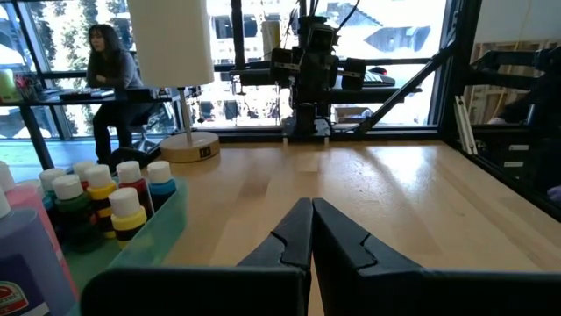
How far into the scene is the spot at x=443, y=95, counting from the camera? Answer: Approximately 69.2 centimeters
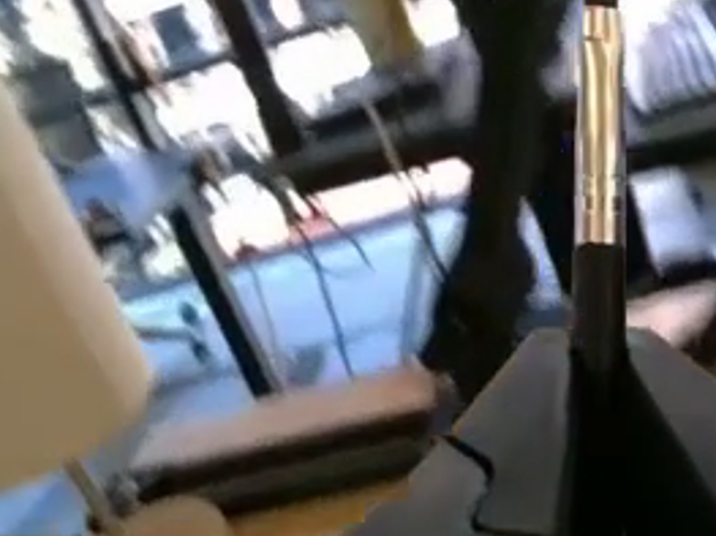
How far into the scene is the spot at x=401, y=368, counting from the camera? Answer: Approximately 85.1 centimeters
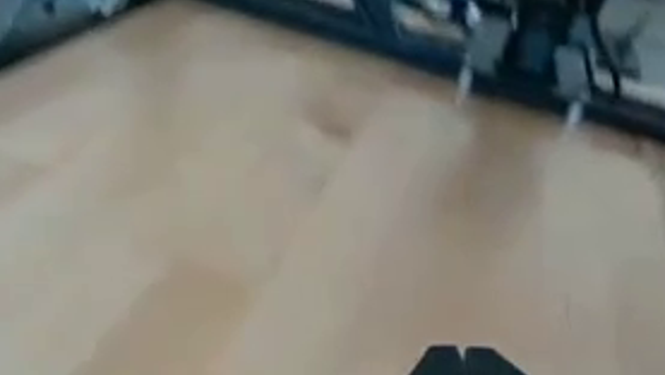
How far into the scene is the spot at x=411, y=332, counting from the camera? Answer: Approximately 38.4 centimeters
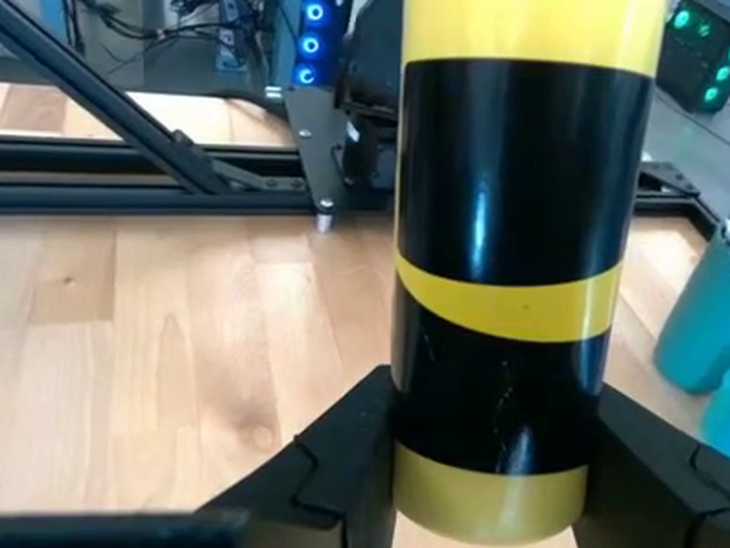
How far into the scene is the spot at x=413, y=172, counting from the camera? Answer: Approximately 8.0 centimeters
